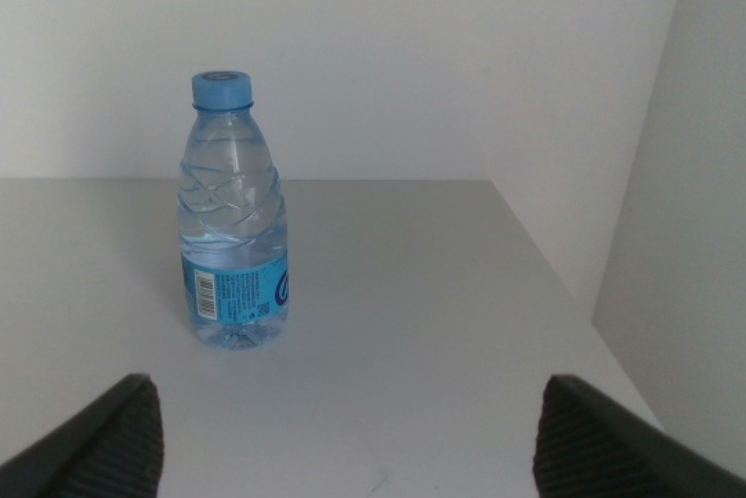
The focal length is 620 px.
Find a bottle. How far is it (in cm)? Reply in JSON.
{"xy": [232, 208], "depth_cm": 35.3}
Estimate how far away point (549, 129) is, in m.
0.65
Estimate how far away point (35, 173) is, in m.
0.64
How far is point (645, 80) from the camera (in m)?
0.63
